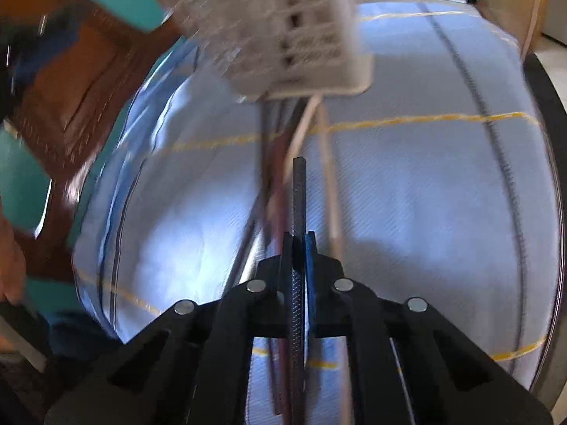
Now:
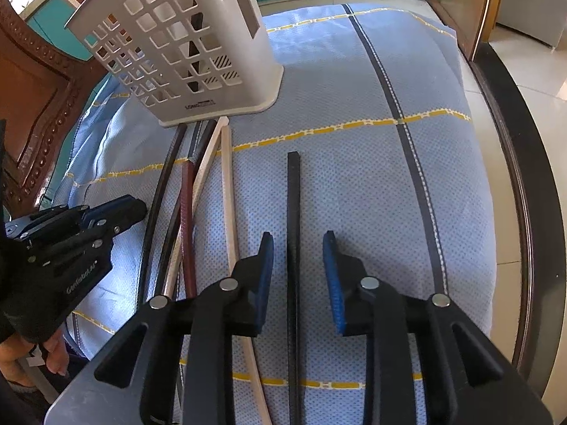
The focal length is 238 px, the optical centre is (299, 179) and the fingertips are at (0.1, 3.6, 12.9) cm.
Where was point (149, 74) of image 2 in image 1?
[237, 44]
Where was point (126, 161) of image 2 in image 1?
[193, 136]
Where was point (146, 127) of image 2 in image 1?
[217, 103]
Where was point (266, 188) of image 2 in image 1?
[368, 170]
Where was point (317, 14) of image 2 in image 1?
[396, 10]
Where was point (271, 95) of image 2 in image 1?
[365, 80]
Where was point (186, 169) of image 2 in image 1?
[275, 145]
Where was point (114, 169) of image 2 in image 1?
[179, 143]
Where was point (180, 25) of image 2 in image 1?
out of view
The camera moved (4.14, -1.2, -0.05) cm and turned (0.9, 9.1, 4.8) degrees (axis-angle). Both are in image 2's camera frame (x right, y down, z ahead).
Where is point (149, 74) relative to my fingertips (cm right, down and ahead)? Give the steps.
Match in image 1: (237, 44)
Lens distortion: too large to triangulate
Estimated depth ≈ 14.9 cm
Right of the camera ≈ -12.1 cm
Down from the camera ≈ -8.5 cm
From the fingertips = (right, down, depth) − fingertips = (-12.1, -8.5, 14.9) − (0.1, 3.6, 12.9) = (-12.2, -12.1, 2.0) cm
Between the fingers? no
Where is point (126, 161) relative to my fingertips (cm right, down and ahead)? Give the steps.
Match in image 1: (193, 136)
Lens distortion: too large to triangulate
Estimated depth ≈ 20.3 cm
Right of the camera ≈ -18.5 cm
Down from the camera ≈ -1.9 cm
From the fingertips = (right, down, depth) − fingertips = (-18.5, -1.9, 20.3) − (0.1, 3.6, 12.9) = (-18.6, -5.5, 7.4) cm
Between the fingers? no
